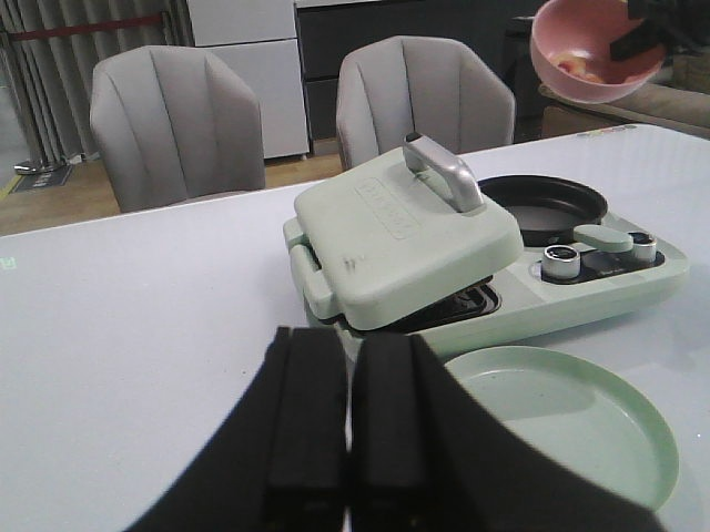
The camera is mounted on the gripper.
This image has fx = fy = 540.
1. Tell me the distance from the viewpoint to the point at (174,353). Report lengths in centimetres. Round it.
55 centimetres
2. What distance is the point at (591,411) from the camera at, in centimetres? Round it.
43 centimetres
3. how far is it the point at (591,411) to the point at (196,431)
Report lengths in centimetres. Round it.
32 centimetres
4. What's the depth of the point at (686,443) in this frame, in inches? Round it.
16 inches
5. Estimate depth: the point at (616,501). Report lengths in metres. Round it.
0.06 metres
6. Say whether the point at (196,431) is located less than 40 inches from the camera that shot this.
yes
